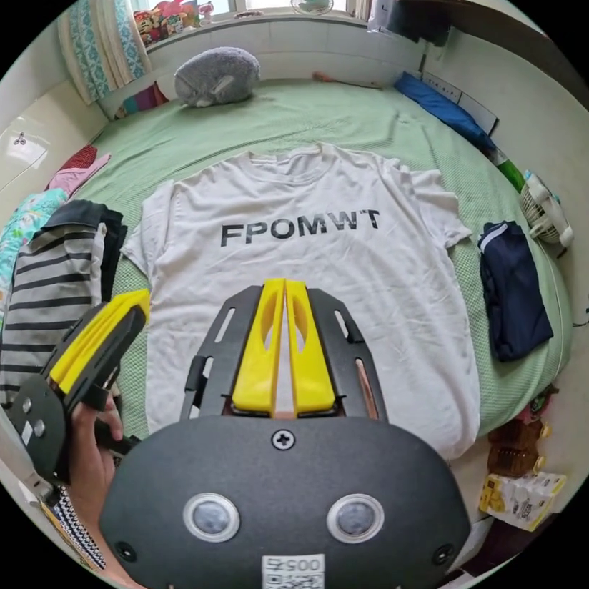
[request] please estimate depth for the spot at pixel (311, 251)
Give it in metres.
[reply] 0.294 m
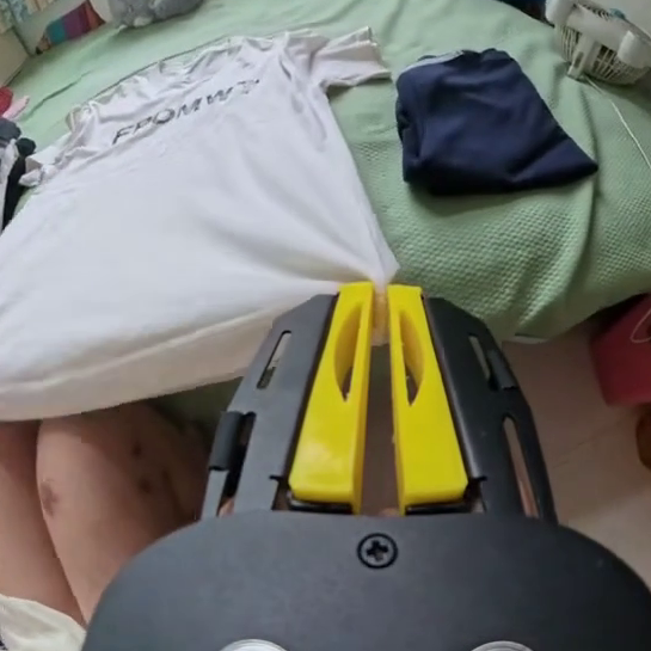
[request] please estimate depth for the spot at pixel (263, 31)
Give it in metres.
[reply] 0.582 m
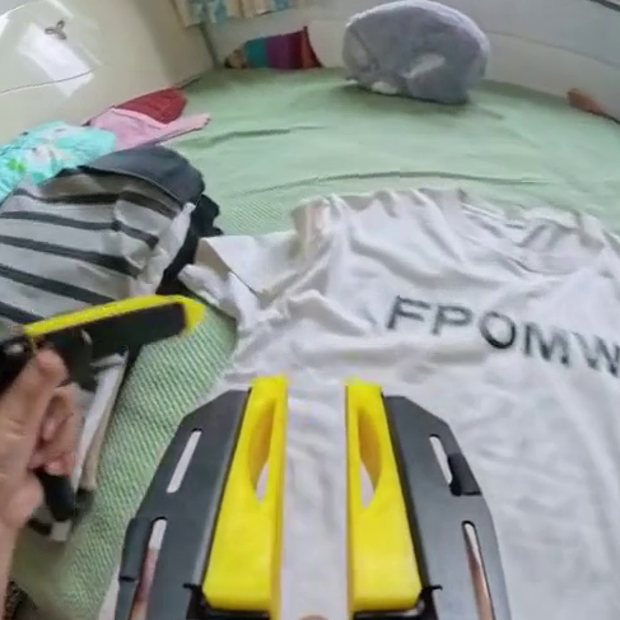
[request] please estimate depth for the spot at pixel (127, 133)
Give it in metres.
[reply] 0.855 m
